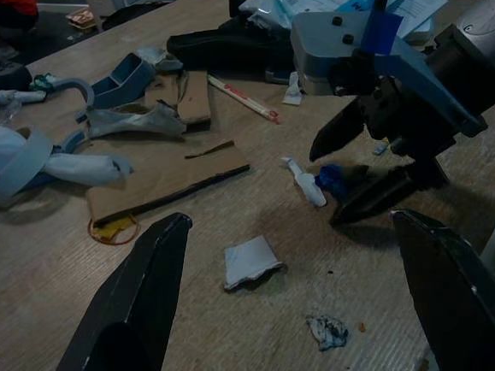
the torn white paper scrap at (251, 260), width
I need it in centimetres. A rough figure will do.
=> 4 cm
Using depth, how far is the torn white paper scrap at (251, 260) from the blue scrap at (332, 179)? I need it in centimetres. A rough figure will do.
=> 10 cm
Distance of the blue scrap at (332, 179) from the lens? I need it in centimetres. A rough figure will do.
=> 29 cm
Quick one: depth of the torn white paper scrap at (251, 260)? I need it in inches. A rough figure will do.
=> 10 in
